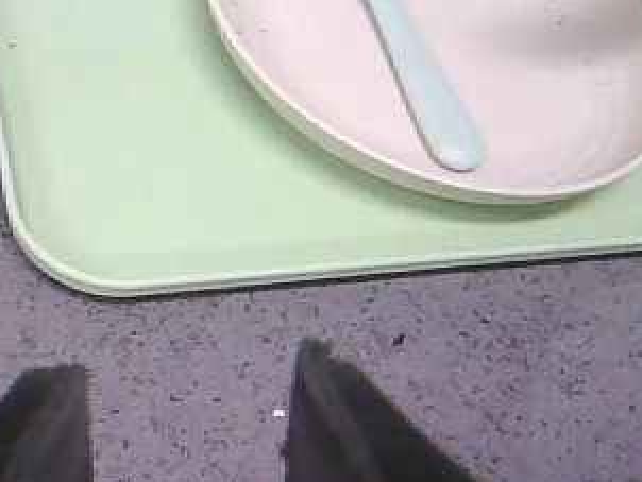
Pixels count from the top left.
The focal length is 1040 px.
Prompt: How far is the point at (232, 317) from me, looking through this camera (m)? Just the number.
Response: 0.338

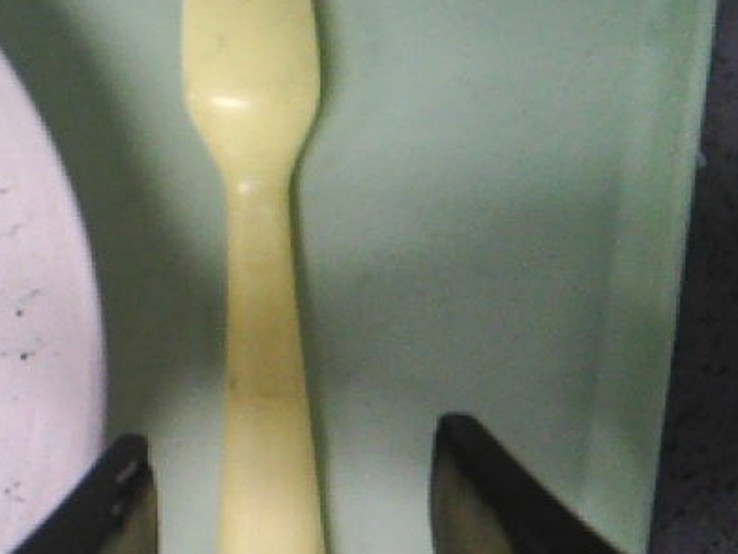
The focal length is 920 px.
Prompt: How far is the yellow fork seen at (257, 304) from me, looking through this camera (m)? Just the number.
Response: 0.176

